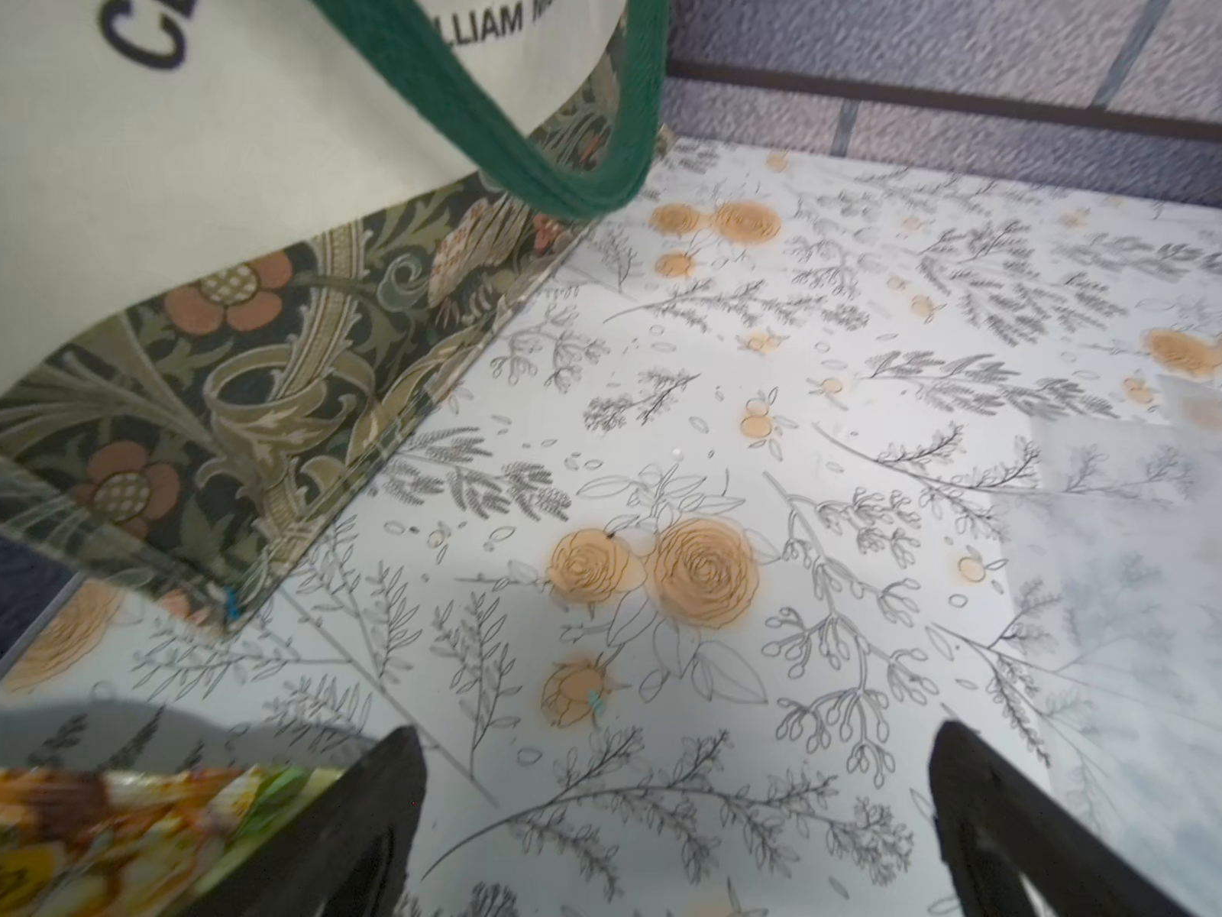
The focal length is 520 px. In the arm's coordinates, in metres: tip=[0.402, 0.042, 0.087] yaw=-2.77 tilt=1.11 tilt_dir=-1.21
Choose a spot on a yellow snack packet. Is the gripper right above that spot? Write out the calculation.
Yellow snack packet: pixel (89, 826)
Spot straight below the gripper: (667, 788)
Gap right in the image: about -0.148 m
Gap up in the image: about -0.009 m
Image right, in the arm's axes = (cos(yaw), sin(yaw)) = (cos(-2.77), sin(-2.77)) = (-0.932, -0.363)
Image up, in the arm's axes = (-sin(yaw), cos(yaw)) = (0.363, -0.932)
Move = gap right * image right + gap up * image up = -0.148 * (-0.932, -0.363) + (-0.009) * (0.363, -0.932) = (0.135, 0.062) m
New position = tip + move = (0.402, 0.042) + (0.135, 0.062) = (0.537, 0.104) m
Distance to move = sqrt(0.135^2 + 0.062^2) = 0.149 m
Lined up (within 0.02 m)? 0.149 >= 0.02, so no
